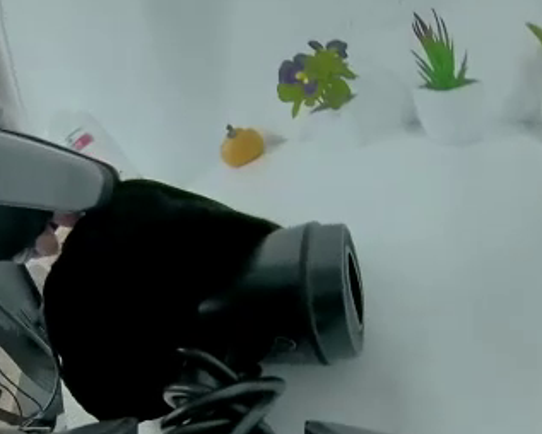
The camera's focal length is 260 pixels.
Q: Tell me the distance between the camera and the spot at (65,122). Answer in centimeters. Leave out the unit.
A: 109.8
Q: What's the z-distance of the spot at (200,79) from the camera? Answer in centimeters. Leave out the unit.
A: 63.7
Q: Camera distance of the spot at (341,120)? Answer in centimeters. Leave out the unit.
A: 38.0
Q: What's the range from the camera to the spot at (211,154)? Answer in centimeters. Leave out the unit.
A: 82.3
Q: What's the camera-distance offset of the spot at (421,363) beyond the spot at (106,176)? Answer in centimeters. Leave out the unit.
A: 2.6
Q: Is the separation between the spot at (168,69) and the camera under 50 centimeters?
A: no
